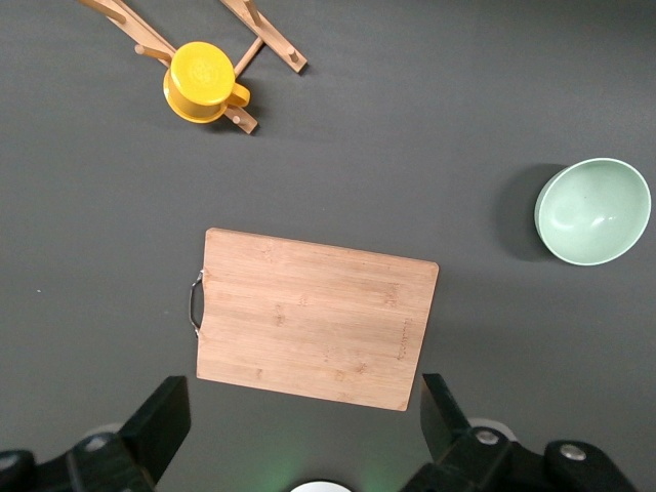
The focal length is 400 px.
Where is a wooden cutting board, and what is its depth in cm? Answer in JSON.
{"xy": [305, 318], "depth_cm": 58.1}
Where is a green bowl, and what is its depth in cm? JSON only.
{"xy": [592, 209], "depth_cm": 53.1}
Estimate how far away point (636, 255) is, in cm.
55.3
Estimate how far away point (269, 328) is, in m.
0.588
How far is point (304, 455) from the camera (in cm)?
65.2
